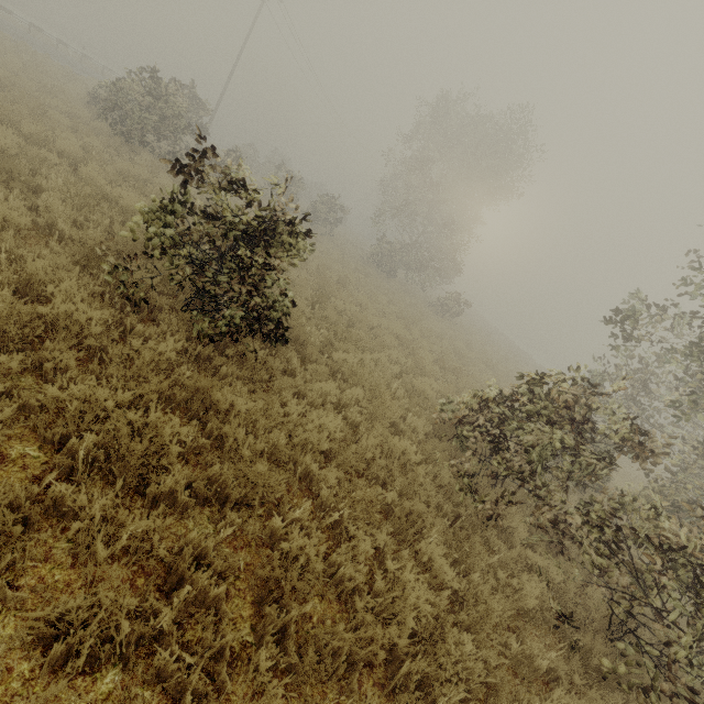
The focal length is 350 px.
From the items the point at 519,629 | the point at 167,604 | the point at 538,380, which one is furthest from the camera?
the point at 538,380

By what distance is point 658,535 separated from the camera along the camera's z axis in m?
5.19

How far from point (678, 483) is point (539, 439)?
235 inches

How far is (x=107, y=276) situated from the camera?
4574 millimetres

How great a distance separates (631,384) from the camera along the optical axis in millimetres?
10914

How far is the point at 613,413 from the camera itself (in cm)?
620

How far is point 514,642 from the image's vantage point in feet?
13.4

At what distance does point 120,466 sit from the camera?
127 inches

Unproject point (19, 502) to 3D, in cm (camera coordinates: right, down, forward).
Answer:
(-242, 109, 256)

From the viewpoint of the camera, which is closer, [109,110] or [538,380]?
[538,380]

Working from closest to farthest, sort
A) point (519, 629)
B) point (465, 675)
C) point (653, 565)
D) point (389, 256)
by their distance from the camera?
point (465, 675), point (653, 565), point (519, 629), point (389, 256)

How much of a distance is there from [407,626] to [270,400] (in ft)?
10.3

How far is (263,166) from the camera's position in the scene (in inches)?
1368

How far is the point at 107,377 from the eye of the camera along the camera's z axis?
402 cm

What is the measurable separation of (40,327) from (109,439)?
1.76 metres

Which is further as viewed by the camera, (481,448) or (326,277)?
(326,277)

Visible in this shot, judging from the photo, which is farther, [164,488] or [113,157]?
[113,157]

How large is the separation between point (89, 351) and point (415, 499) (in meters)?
4.72

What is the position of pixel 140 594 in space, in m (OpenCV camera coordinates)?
(-1.66, 1.90, 2.75)

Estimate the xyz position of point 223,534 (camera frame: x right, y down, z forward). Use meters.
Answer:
(-1.20, 1.70, 3.29)

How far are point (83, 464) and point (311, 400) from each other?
3.38 m
